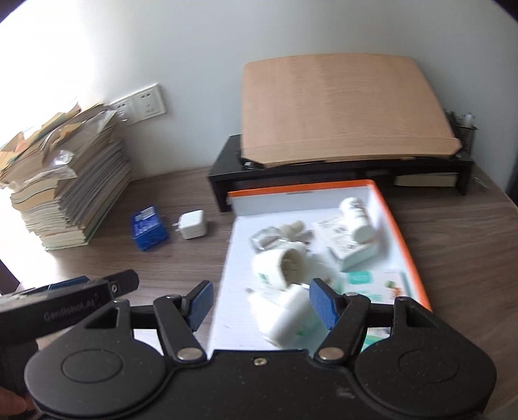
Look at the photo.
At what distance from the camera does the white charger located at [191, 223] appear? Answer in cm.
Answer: 37.6 cm
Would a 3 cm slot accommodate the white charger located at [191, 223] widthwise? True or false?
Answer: false
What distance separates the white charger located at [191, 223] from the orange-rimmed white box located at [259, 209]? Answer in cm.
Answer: 11.3 cm
